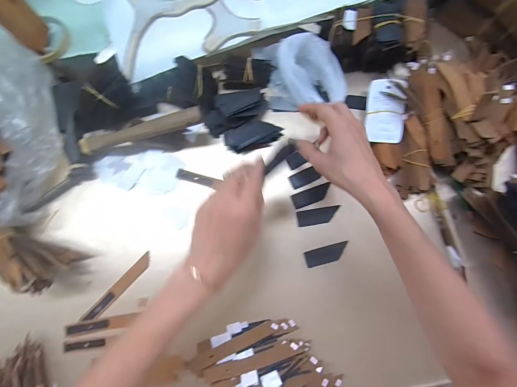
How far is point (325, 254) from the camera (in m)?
0.383
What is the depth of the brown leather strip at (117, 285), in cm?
38.0
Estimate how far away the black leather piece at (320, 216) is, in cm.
39.8
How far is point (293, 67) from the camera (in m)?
0.398
